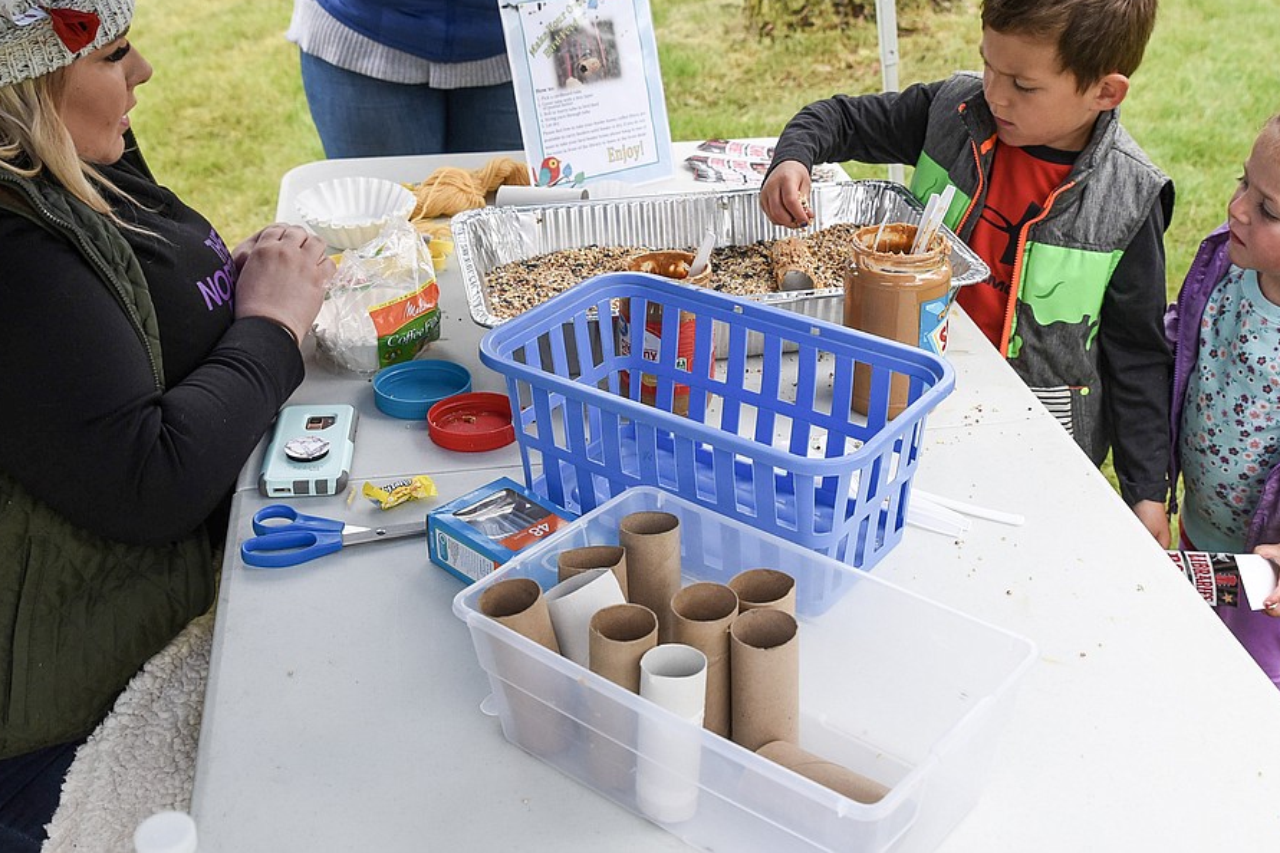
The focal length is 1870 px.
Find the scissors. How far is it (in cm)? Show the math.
Location: (308, 536)
Opposite edges: (240, 543), (425, 527)
Size in pixels = √((425 - 240)² + (543 - 527)²) = 186 px
Real size ≈ 13.0 cm
Distance from the camera = focal length · real size / size in pixels = 1870 · 13.0 / 186 = 130.7 cm
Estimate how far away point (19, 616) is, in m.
1.28
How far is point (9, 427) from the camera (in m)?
1.24
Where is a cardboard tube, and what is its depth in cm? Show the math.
Location: (624, 672)
Opposite edges: (606, 790), (624, 605)
Size in pixels = √((624 - 606)² + (790 - 605)²) = 186 px
Real size ≈ 10.6 cm
Distance from the camera = focal length · real size / size in pixels = 1870 · 10.6 / 186 = 106.6 cm
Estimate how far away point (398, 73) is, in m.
2.15
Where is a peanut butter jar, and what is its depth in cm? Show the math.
Location: (895, 299)
Opposite edges: (887, 415), (902, 221)
Size in pixels = √((902 - 887)² + (415 - 221)²) = 195 px
Real size ≈ 15.3 cm
Distance from the camera = focal length · real size / size in pixels = 1870 · 15.3 / 195 = 146.7 cm
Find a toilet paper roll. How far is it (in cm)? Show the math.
Location: (510, 664)
Opposite edges: (509, 578), (546, 754)
Size in pixels = √((546 - 509)² + (754 - 578)²) = 180 px
Real size ≈ 10.7 cm
Distance from the camera = focal length · real size / size in pixels = 1870 · 10.7 / 180 = 111.2 cm
